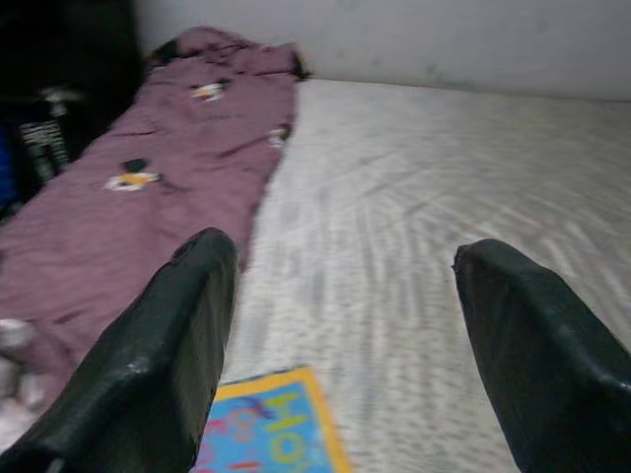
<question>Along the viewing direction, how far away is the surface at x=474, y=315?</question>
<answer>Roughly 0.093 m.</answer>
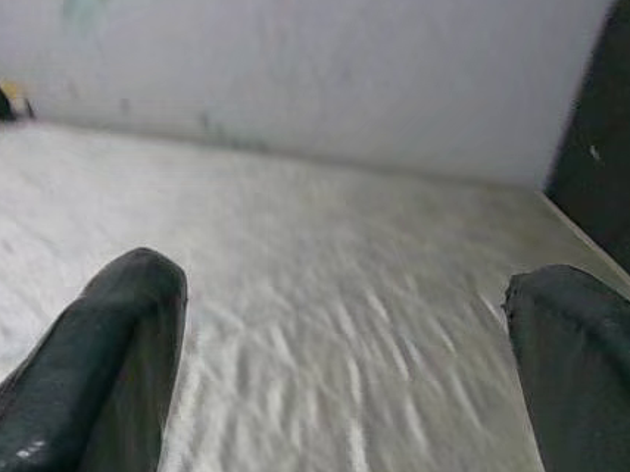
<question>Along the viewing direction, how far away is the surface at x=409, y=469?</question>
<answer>Roughly 0.622 m.</answer>
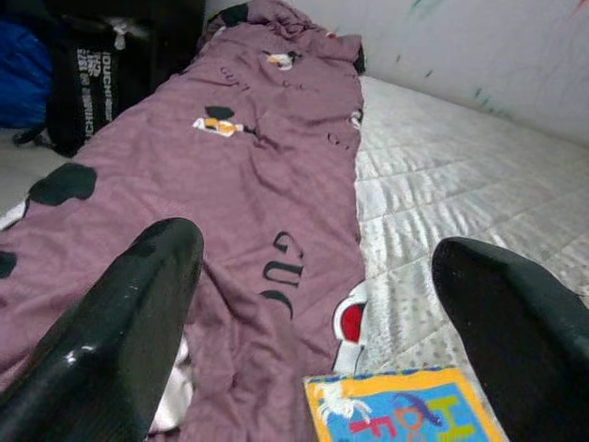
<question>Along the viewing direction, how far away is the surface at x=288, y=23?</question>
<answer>Roughly 1.187 m.</answer>
